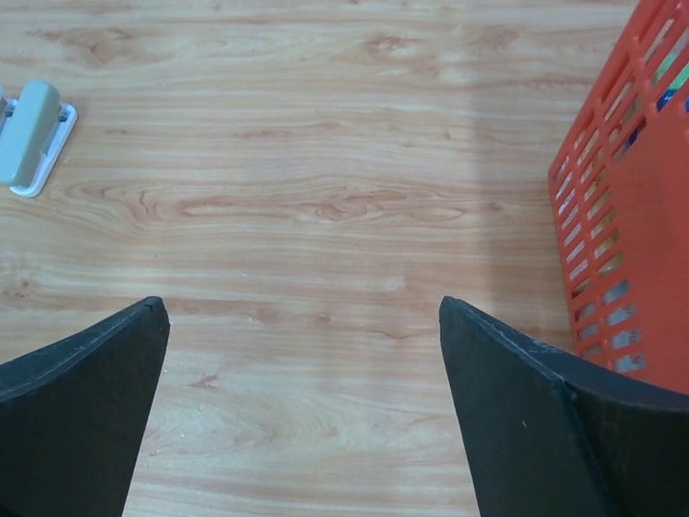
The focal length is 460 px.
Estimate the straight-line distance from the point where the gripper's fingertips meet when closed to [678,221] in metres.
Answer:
0.21

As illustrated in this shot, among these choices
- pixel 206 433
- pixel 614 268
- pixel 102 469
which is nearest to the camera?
pixel 102 469

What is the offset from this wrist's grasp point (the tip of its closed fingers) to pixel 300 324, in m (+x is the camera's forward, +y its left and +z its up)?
(0.241, 0.018, -0.039)

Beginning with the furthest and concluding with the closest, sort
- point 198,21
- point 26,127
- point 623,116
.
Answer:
1. point 198,21
2. point 26,127
3. point 623,116

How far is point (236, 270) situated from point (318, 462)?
17.1 cm

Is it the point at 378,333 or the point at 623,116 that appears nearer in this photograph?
the point at 623,116

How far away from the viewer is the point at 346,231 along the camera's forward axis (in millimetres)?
417

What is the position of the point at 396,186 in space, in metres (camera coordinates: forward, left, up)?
(0.432, -0.047, 0.066)

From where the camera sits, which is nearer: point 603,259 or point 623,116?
point 623,116

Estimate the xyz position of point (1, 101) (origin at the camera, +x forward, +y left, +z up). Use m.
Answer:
(0.420, 0.336, 0.154)

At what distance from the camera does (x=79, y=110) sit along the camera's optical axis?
45.5 centimetres

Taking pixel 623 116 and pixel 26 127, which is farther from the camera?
pixel 26 127

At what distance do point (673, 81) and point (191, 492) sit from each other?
40.3 cm

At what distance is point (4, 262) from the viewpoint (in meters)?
0.40

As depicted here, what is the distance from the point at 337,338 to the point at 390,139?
19.8 centimetres

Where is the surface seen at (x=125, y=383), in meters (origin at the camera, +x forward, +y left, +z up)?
(0.112, 0.055, -0.032)

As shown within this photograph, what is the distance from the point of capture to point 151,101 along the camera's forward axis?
460 mm

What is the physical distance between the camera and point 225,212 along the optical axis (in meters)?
0.42

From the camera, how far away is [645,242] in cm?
27.1

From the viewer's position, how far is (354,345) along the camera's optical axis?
38.5 cm

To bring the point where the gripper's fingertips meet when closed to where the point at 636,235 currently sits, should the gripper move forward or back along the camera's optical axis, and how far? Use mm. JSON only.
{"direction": "forward", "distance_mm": 133}

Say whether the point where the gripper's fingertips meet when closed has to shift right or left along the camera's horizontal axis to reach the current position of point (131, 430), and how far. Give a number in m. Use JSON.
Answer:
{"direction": "left", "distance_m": 0.036}

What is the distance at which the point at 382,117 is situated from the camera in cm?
45.6

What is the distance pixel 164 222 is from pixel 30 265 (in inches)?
5.10

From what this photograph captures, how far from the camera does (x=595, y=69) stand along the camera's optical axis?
477mm

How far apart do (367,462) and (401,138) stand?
28.9cm

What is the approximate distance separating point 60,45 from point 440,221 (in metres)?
0.45
